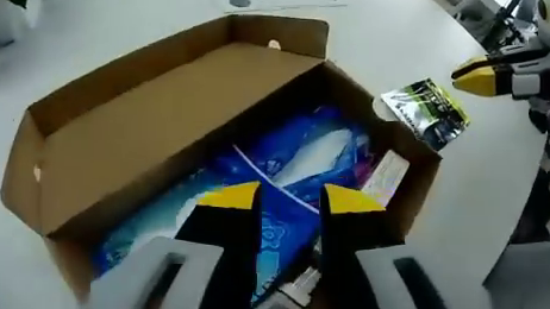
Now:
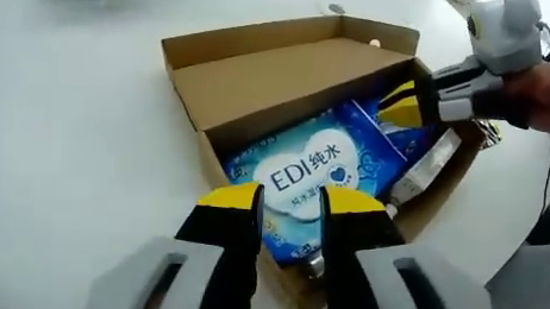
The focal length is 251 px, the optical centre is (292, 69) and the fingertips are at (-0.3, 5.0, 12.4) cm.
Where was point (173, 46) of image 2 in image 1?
[40, 111]
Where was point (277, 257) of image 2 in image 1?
out of view
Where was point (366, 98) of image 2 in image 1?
[256, 134]
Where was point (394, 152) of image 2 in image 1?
[302, 207]
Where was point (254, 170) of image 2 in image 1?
[130, 251]
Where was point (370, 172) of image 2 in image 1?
[271, 241]
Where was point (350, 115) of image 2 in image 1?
[230, 170]
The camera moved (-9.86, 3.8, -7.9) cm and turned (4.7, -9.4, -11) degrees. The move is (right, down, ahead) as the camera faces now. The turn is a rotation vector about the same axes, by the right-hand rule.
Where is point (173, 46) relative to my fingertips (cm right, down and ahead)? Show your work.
Match in image 1: (40, 111)
Lens distortion: too large to triangulate
Depth ~ 27.9 cm
Right of the camera ~ -14.4 cm
Down from the camera ~ -2.8 cm
From the fingertips = (right, down, depth) - fingertips = (-14.4, -2.8, 27.9) - (-0.3, 5.0, 12.4) = (-14.1, -7.8, 15.5) cm
Would closing now pinch that exact spot? no
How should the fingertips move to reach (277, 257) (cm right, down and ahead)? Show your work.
Match in image 1: out of view, so can't triangulate
Depth ~ 16.9 cm
Right of the camera ~ -1.2 cm
Down from the camera ~ 15.9 cm
From the fingertips = (right, down, depth) - fingertips = (-1.2, 15.9, 16.9) - (-0.3, 5.0, 12.4) = (-0.9, 10.9, 4.5) cm
Would closing now pinch that exact spot? no
